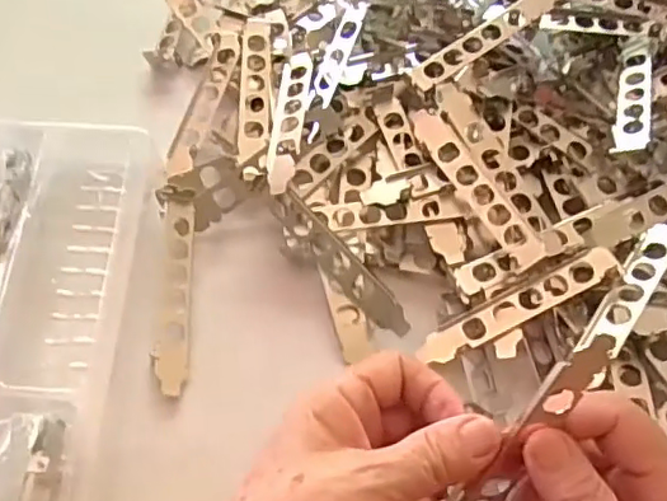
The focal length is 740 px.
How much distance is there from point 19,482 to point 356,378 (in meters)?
0.17

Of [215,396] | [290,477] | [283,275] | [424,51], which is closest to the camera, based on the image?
[290,477]

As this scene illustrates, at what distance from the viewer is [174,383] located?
39.0 cm

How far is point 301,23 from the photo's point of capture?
1.689 ft

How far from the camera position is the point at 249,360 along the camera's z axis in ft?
1.33

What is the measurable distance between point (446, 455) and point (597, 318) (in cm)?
14.3

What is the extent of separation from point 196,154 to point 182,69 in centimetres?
8.1

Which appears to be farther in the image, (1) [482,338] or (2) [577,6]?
(2) [577,6]

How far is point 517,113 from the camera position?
18.31 inches

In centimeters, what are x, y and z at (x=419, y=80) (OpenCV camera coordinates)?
(5.4, -10.6, 46.2)

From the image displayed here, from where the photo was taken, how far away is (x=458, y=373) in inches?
15.75

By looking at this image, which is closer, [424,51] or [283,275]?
[283,275]

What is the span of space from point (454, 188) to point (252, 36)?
17.3cm

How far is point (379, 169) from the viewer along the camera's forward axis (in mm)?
453

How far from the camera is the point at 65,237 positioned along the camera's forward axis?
1.418 ft

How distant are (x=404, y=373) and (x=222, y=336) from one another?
4.67 inches

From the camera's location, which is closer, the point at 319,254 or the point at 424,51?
the point at 319,254

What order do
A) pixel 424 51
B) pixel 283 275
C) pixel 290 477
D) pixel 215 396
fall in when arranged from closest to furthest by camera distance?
pixel 290 477
pixel 215 396
pixel 283 275
pixel 424 51

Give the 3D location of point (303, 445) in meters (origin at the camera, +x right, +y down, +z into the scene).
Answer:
(-0.013, 0.082, 0.308)

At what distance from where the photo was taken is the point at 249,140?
1.497 feet

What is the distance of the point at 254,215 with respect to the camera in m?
0.45

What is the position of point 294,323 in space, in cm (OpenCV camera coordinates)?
(-2.3, 4.2, 42.0)

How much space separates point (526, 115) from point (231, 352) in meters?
0.23
